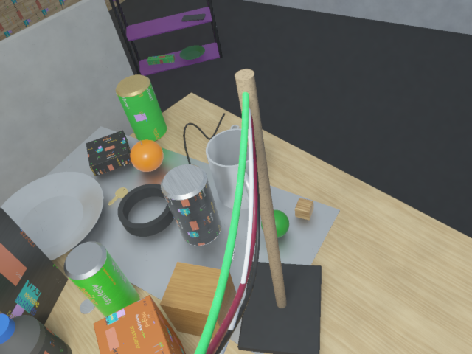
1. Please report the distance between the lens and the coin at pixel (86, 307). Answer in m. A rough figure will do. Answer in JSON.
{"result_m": 0.59}
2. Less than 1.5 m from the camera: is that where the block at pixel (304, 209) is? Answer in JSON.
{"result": true}
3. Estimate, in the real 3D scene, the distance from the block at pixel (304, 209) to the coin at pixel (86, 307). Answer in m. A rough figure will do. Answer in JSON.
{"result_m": 0.35}
